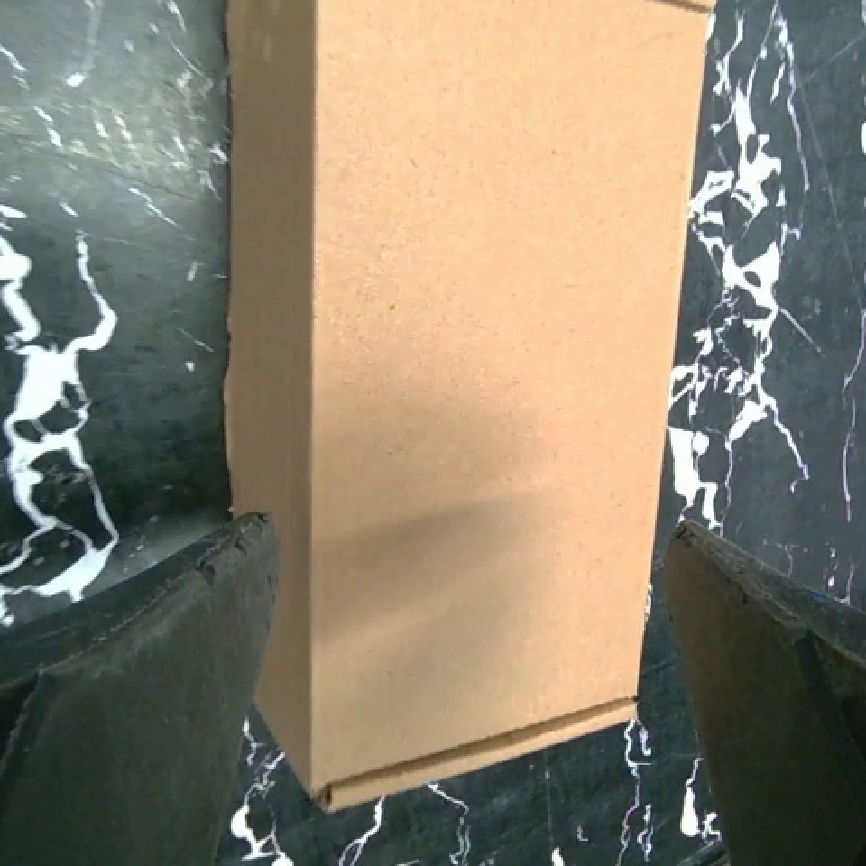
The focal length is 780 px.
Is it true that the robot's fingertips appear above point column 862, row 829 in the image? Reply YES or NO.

YES

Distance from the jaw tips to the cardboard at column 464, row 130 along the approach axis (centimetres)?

5.9

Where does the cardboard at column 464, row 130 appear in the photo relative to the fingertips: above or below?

above

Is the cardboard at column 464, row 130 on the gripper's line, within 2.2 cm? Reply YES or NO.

NO

